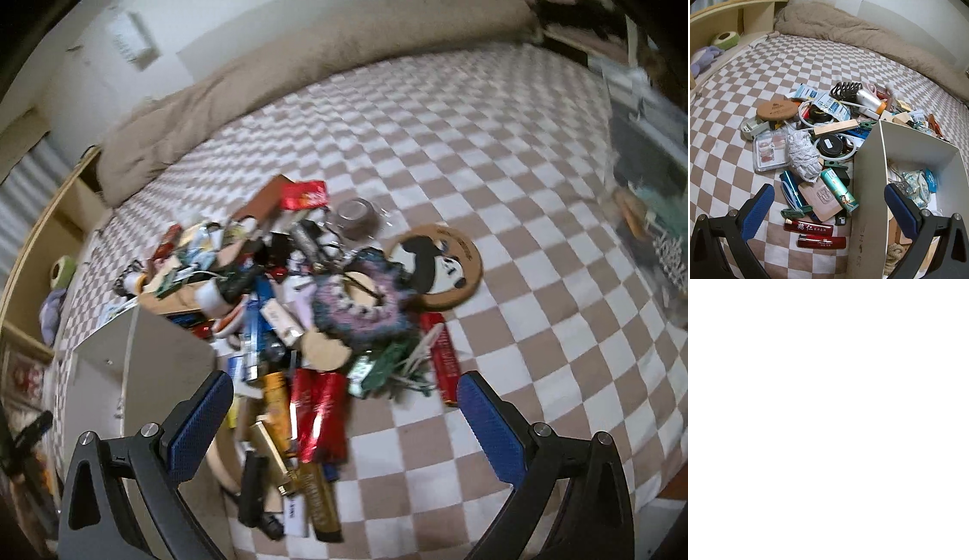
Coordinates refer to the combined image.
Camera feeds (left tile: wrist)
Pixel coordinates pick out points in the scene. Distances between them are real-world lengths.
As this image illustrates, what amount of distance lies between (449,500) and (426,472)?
0.110ft

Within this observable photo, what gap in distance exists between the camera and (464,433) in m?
0.17

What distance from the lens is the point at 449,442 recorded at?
0.17m

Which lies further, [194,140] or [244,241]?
[194,140]

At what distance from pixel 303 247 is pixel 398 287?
0.12 metres

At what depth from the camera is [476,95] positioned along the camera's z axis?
0.39 meters

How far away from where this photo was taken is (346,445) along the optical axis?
7.63 inches

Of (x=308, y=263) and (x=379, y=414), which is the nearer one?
(x=379, y=414)

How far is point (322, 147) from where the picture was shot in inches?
16.53

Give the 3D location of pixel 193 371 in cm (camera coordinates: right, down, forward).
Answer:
(-16.4, 8.0, 24.7)

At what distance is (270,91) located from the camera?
665 millimetres

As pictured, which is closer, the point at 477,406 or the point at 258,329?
the point at 477,406

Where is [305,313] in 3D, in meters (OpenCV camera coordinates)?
(-0.040, 0.015, 0.263)

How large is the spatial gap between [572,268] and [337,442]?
0.28 meters

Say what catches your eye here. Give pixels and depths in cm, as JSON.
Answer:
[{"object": "gold tube", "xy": [314, 496], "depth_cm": 17.0}, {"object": "panda coaster", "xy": [441, 267], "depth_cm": 23.2}, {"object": "crochet scrunchie", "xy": [365, 301], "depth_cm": 22.4}, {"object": "box", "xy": [142, 340], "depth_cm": 19.5}]

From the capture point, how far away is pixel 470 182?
29.0cm

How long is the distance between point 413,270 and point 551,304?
140 millimetres

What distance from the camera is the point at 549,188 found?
0.25 meters
